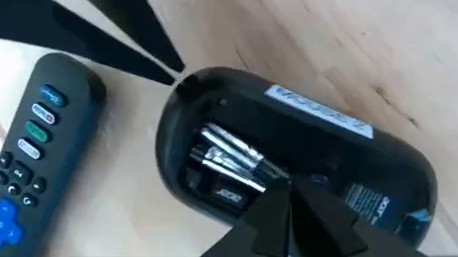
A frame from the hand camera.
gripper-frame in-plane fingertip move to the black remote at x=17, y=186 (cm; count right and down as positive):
-13.6, 2.6
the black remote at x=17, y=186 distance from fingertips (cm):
14.6
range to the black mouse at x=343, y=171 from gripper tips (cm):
1.9
